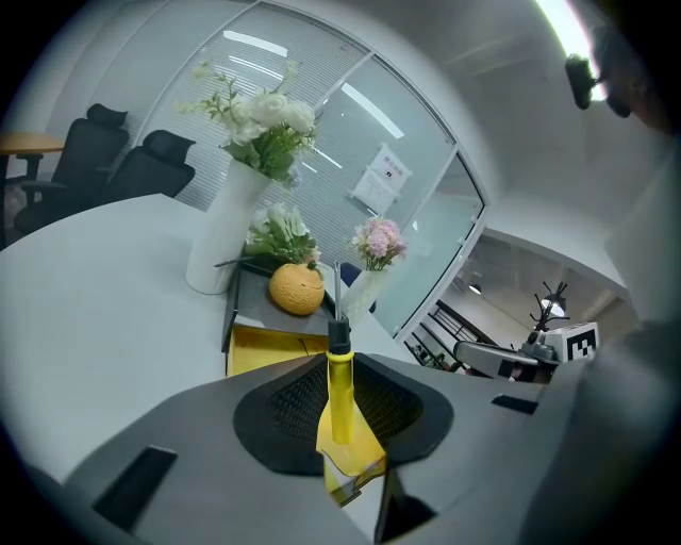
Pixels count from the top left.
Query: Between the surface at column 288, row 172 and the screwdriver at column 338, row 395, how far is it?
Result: 11.9 inches.
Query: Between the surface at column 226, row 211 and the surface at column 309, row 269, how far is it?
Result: 6.7 inches.
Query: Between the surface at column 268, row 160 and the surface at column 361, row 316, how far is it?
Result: 13.9 inches.
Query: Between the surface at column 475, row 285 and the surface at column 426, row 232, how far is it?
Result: 147.0 inches.
